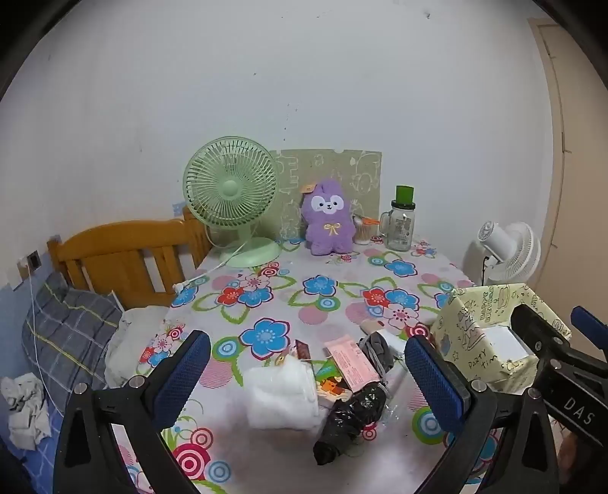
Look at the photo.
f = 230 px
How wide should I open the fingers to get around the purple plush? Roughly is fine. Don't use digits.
one hundred twenty-five millimetres
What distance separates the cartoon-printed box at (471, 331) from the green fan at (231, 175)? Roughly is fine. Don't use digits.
four hundred ninety-eight millimetres
